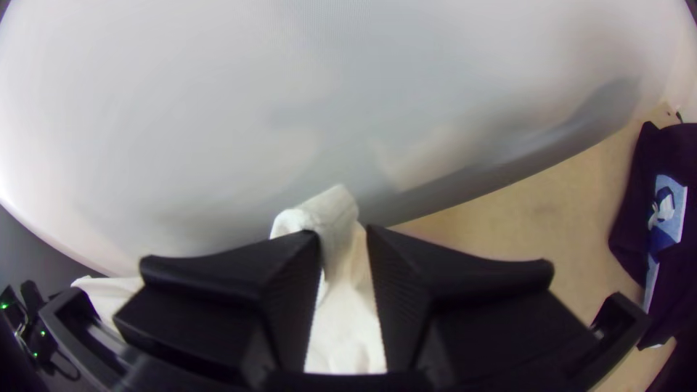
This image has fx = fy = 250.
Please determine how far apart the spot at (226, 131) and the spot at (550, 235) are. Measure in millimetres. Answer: 304 millimetres
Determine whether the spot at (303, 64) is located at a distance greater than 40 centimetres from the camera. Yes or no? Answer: no
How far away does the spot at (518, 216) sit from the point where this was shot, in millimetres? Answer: 193 millimetres
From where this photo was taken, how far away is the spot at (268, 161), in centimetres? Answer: 22.7 centimetres
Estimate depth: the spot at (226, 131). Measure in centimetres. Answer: 19.2 centimetres
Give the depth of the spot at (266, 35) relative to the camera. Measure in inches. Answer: 5.3 inches
